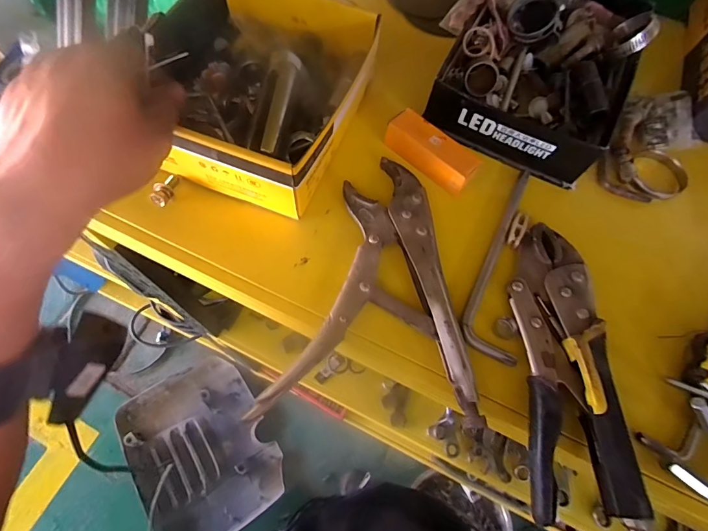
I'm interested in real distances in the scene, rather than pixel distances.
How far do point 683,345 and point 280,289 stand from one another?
0.297m

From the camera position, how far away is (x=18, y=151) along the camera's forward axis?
0.609 feet

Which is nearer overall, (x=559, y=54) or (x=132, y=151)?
(x=132, y=151)

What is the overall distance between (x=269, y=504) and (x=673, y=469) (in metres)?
1.332

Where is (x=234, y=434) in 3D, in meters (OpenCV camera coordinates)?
(-0.430, 0.604, 1.405)

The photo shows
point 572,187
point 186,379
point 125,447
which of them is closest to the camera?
point 572,187

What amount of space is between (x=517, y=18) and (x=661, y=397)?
371 mm

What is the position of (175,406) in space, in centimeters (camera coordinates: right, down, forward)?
(-64.7, 50.7, 140.3)

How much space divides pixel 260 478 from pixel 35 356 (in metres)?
1.321

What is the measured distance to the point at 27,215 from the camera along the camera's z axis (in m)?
0.181

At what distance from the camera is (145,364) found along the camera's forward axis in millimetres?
1457

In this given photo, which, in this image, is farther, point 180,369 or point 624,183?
point 180,369

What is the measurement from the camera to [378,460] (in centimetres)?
138.6

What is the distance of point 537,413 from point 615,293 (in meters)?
0.132

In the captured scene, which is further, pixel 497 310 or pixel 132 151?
pixel 497 310

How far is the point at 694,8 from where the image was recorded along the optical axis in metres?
0.446

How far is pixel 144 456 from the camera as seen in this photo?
4.315 feet

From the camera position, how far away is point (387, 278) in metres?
0.308

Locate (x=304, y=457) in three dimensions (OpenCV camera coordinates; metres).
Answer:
(-0.185, 0.701, 1.441)

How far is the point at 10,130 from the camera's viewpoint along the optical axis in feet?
0.646

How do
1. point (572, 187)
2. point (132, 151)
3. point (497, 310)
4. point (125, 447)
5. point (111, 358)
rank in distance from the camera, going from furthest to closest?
1. point (125, 447)
2. point (572, 187)
3. point (497, 310)
4. point (111, 358)
5. point (132, 151)

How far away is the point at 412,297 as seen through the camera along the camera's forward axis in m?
0.303

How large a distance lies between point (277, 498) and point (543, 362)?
52.09 inches
